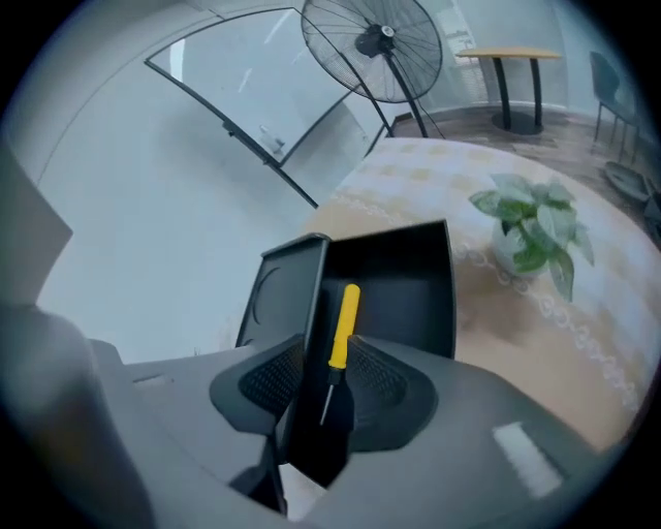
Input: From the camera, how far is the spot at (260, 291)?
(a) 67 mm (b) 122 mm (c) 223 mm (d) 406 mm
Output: (c) 223 mm
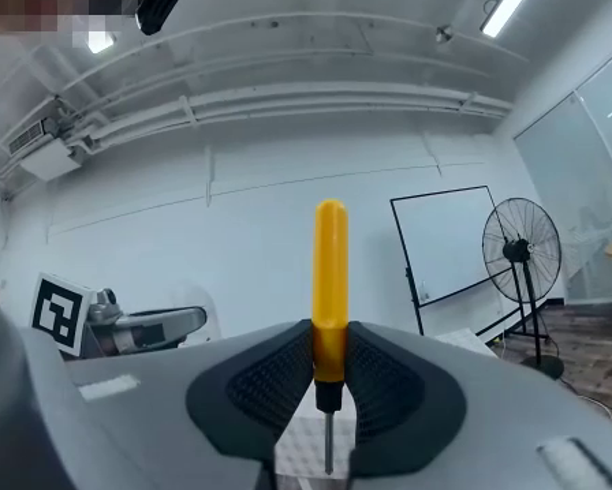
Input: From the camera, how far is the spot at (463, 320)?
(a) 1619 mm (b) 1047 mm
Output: (a) 1619 mm
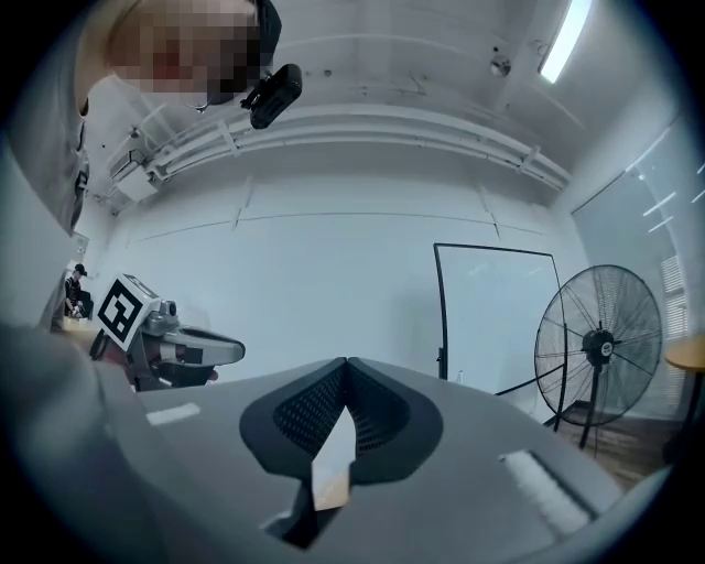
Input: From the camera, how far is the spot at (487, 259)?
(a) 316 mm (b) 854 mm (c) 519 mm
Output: (b) 854 mm
